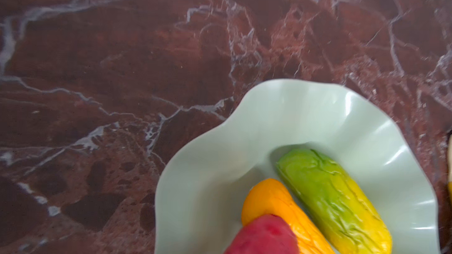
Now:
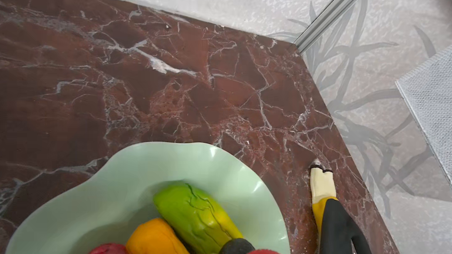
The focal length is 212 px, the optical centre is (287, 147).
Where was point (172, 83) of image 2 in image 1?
[293, 10]
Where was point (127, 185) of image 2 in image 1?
[258, 132]
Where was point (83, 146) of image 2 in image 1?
[211, 84]
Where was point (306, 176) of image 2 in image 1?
[444, 143]
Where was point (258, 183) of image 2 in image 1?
[402, 148]
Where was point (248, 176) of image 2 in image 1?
[389, 137]
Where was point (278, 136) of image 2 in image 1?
[411, 86]
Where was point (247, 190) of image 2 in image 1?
[384, 155]
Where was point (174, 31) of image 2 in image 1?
out of view
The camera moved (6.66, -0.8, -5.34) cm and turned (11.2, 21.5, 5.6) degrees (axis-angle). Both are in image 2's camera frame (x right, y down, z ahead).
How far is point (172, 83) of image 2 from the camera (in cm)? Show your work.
In image 1: (293, 10)
Lens distortion: small, but non-square pixels can throw off triangulation
Estimated depth ≈ 31.0 cm
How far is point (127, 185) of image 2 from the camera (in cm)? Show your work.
In image 1: (258, 132)
Lens distortion: small
Without the rotation = (258, 132) rotated by (-11.2, -21.5, -5.6) degrees = (168, 183)
Parallax in x = 168 − 127 = 41 px
Pixels from centre = 168 − 287 = -119 px
Depth = (focal length × move right − pixels from centre × move ahead) ÷ parallax = (212 × 6.66 − (-119) × (-5.34)) ÷ 41 = (1411.92 − 635.46) ÷ 41 = 776.46 ÷ 41 = 18.9 cm
